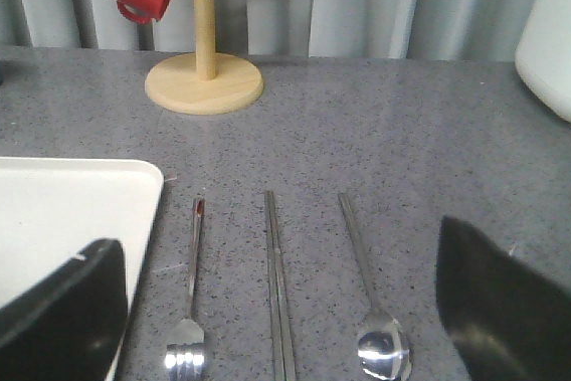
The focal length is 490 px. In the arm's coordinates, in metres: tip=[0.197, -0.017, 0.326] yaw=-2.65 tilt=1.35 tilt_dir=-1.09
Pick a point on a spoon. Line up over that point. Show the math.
Spoon: pixel (382, 342)
Spot straight below the gripper: below the image
Offset right in the image: about 0.069 m
Offset up in the image: about 0.130 m
Image right, in the arm's axes = (cos(yaw), sin(yaw)) = (cos(-2.65), sin(-2.65)) = (-0.882, -0.472)
Image up, in the arm's axes = (-sin(yaw), cos(yaw)) = (0.472, -0.882)
Move = offset right * image right + offset up * image up = 0.069 * (-0.882, -0.472) + 0.130 * (0.472, -0.882) = (0.001, -0.147) m
Target = tip + move = (0.197, -0.017) + (0.001, -0.147) = (0.198, -0.164) m
Length of the move = sqrt(0.001^2 + (-0.147)^2) = 0.147 m
Lined up already (within 0.02 m)? 0.147 >= 0.02, so no
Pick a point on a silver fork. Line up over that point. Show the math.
Silver fork: pixel (185, 348)
Spot straight below the gripper: below the image
Offset right in the image: about -0.063 m
Offset up in the image: about 0.121 m
Image right, in the arm's axes = (cos(yaw), sin(yaw)) = (cos(-2.65), sin(-2.65)) = (-0.882, -0.472)
Image up, in the arm's axes = (-sin(yaw), cos(yaw)) = (0.472, -0.882)
Move = offset right * image right + offset up * image up = -0.063 * (-0.882, -0.472) + 0.121 * (0.472, -0.882) = (0.113, -0.077) m
Target = tip + move = (0.197, -0.017) + (0.113, -0.077) = (0.310, -0.094) m
Length of the move = sqrt(0.113^2 + (-0.077)^2) = 0.137 m
Lined up already (within 0.02 m)? 0.137 >= 0.02, so no
